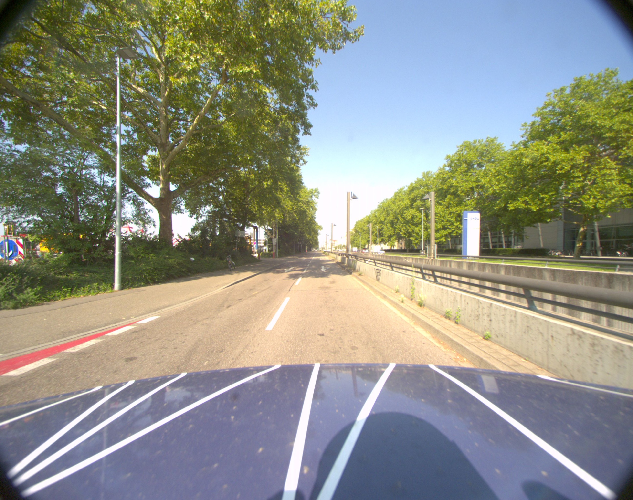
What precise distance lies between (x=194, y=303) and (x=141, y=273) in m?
3.56

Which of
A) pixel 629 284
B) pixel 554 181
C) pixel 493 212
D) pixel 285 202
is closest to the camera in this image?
pixel 629 284

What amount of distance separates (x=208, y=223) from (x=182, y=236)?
2.09m

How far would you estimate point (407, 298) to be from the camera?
6146mm

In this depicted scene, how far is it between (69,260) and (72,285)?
1462 mm

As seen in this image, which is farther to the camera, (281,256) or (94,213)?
(281,256)

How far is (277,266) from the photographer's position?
2178cm

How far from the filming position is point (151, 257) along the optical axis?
10.2m

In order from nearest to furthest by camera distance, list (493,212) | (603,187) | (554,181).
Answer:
(603,187) → (554,181) → (493,212)

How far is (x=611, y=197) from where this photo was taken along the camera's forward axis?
15583 millimetres

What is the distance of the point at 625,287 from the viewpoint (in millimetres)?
7443

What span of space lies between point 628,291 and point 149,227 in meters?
18.8

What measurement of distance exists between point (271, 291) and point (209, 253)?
9289mm

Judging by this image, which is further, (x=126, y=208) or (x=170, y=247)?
(x=170, y=247)

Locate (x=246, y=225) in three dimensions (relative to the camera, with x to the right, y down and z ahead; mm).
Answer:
(-7509, -2845, 23485)

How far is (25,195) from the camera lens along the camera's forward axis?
723 centimetres

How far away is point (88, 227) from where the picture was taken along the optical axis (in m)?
8.90

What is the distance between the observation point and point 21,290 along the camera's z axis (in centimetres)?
610

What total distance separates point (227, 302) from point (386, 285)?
5.62 metres

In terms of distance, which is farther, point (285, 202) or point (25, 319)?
point (285, 202)

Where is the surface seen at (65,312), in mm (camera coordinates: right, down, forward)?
(-6829, 1625, 6021)

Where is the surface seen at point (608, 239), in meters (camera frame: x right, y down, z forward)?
(45.44, -2.08, 34.74)

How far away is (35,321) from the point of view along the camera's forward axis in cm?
533
